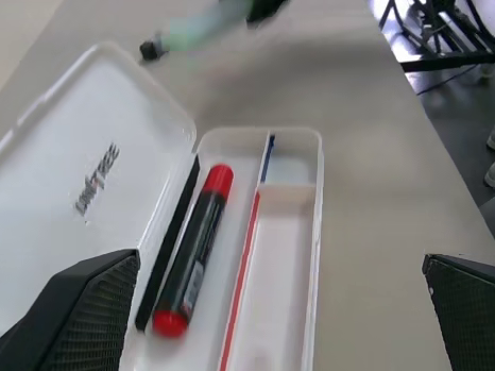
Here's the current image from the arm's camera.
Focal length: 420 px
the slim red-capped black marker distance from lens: 0.190 m
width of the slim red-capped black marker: 0.015 m
